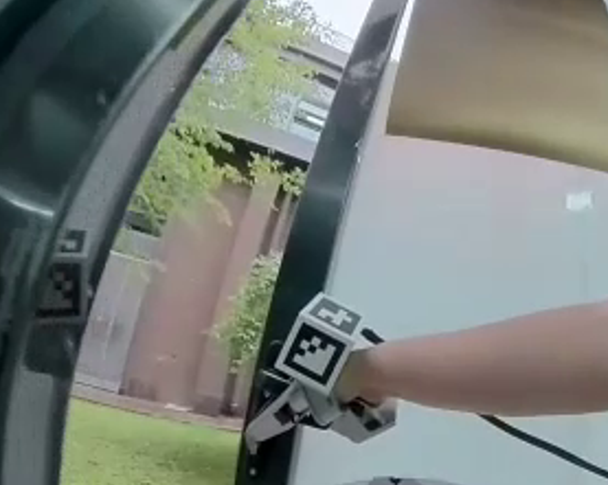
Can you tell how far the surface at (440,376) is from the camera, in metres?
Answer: Approx. 0.265 metres.
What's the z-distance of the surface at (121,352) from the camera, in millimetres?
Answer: Approx. 5720 millimetres.
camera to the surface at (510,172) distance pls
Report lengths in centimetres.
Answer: Approx. 89.7 centimetres.
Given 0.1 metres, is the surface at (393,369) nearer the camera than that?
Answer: Nope.
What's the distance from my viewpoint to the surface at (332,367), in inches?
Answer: Approx. 12.5 inches.
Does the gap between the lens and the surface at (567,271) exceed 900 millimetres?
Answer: Nope.
